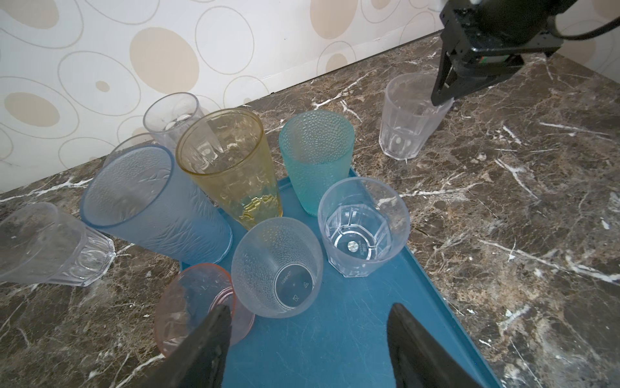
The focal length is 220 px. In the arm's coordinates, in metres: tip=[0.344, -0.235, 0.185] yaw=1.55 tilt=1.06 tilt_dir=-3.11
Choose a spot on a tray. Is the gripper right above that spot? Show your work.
Tray: at (325, 346)
Going straight down, the gripper lands at: (319, 339)
Gap right in the image ~ 0.006 m
Gap up in the image ~ -0.006 m
Image right, in the arm's axes = (cos(yaw), sin(yaw)) = (cos(1.55), sin(1.55)) = (0.021, 1.000)
Image up, in the arm's axes = (-sin(yaw), cos(yaw)) = (-1.000, 0.021)
Move = gap right * image right + gap up * image up = 0.006 * (0.021, 1.000) + (-0.006) * (-1.000, 0.021) = (0.006, 0.006) m
Target = tip + move = (0.344, -0.235) + (0.006, 0.006) = (0.350, -0.229) m
Length of the move = sqrt(0.006**2 + 0.006**2) = 0.008 m
Lined up (within 0.02 m)? 0.008 < 0.02, so yes
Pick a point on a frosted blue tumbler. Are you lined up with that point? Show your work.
Frosted blue tumbler: at (169, 228)
Going straight down, the gripper lands at: (319, 339)
Gap right in the image ~ -0.131 m
Gap up in the image ~ 0.078 m
Image right, in the arm's axes = (cos(yaw), sin(yaw)) = (cos(1.55), sin(1.55)) = (0.021, 1.000)
Image up, in the arm's axes = (-sin(yaw), cos(yaw)) = (-1.000, 0.021)
Move = gap right * image right + gap up * image up = -0.131 * (0.021, 1.000) + 0.078 * (-1.000, 0.021) = (-0.081, -0.129) m
Target = tip + move = (0.344, -0.235) + (-0.081, -0.129) = (0.263, -0.364) m
Length of the move = sqrt((-0.081)**2 + (-0.129)**2) = 0.152 m
Lined up (within 0.02 m)? 0.152 >= 0.02, so no
